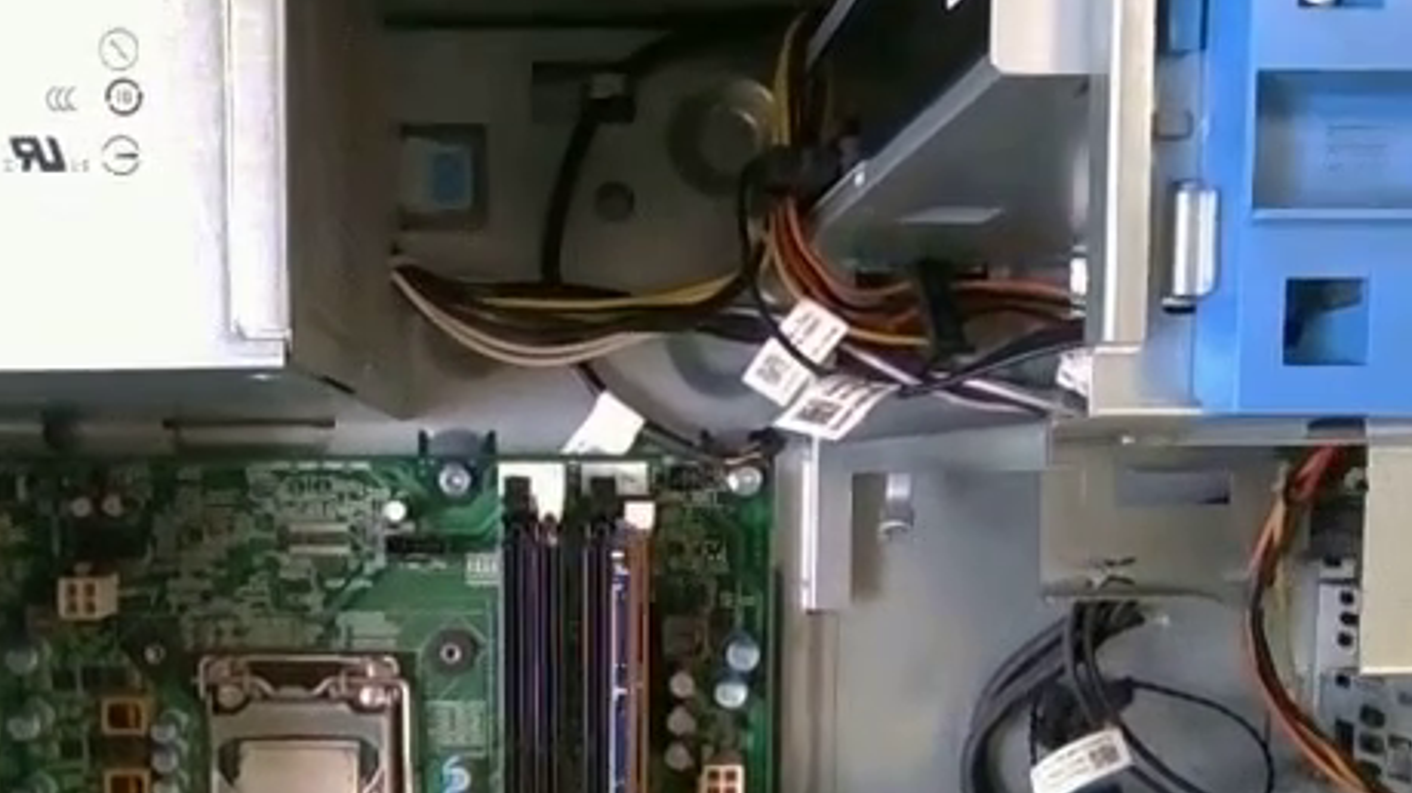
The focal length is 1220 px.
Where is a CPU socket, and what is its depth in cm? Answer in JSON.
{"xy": [309, 726], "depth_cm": 30.6}
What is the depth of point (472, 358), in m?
0.312
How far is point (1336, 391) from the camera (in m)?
0.151
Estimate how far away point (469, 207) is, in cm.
30.8
